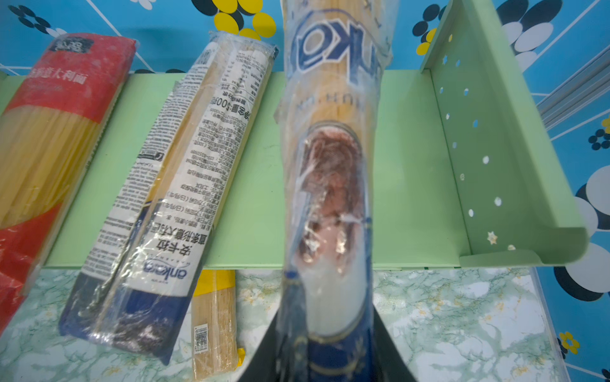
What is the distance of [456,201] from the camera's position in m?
0.19

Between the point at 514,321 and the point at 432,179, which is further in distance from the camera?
the point at 514,321

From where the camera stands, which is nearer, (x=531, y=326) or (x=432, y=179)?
(x=432, y=179)

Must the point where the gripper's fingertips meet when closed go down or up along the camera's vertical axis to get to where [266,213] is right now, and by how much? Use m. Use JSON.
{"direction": "up", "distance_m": 0.028}

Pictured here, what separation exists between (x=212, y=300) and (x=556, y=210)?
0.46m

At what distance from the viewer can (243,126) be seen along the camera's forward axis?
0.19 m

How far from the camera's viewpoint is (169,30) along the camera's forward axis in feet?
1.03

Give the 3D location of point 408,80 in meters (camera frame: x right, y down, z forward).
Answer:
(0.095, -0.108, 0.234)

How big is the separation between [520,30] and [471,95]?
0.818 ft

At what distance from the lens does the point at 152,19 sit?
0.30 metres

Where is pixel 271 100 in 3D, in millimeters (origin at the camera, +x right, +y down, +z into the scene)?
(-54, -86, 228)

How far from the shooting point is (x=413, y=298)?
408mm

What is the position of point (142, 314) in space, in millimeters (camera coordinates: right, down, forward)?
(-119, 80, 140)

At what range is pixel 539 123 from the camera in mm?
116

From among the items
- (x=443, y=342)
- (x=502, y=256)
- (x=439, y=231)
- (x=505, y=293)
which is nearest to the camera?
(x=502, y=256)

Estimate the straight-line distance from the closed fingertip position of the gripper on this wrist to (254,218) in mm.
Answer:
109

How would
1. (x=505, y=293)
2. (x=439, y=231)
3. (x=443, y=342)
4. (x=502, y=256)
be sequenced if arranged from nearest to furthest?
1. (x=502, y=256)
2. (x=439, y=231)
3. (x=443, y=342)
4. (x=505, y=293)

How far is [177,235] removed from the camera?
6.10 inches

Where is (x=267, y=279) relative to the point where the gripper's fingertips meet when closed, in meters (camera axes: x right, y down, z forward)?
(-0.107, 0.125, 0.328)

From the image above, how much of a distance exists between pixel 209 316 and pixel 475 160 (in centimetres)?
44.6

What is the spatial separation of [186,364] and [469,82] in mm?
563

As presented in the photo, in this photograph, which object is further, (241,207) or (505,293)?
(505,293)

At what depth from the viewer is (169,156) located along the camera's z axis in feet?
0.55

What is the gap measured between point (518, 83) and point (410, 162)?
89mm

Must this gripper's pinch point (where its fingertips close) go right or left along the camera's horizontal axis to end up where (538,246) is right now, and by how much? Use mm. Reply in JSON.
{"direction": "right", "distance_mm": 120}

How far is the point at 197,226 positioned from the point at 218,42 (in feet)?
0.56

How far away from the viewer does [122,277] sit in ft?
0.47
